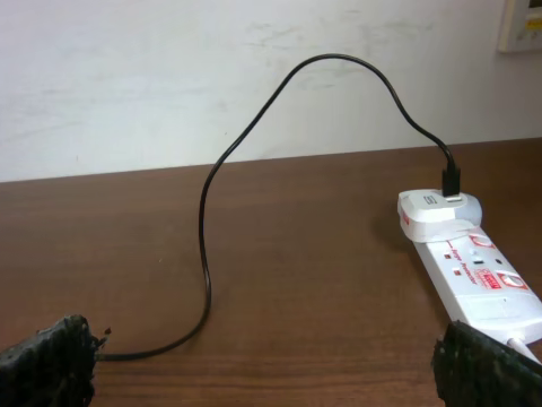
Along the tool axis, the power strip at 491,301 sits beyond the tool tip by 0.15 m.
Relative to the jaws, the side-to-side position of the power strip at 491,301 is 0.17 m right.
